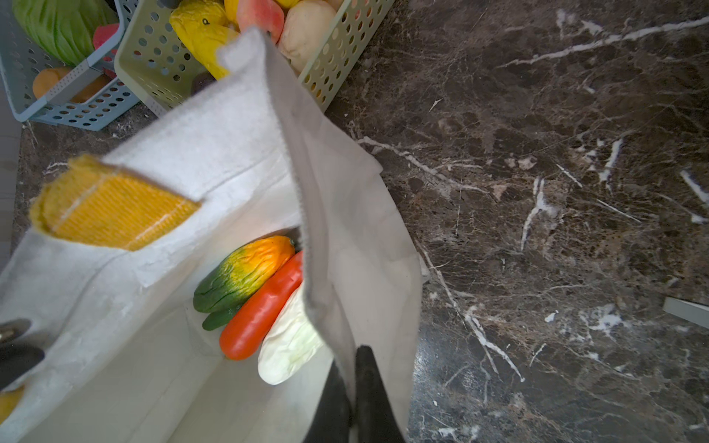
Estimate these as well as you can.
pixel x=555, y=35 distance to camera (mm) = 246
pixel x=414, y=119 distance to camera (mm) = 279
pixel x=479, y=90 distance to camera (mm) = 263
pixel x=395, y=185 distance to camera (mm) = 285
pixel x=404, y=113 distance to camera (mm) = 282
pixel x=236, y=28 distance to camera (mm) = 267
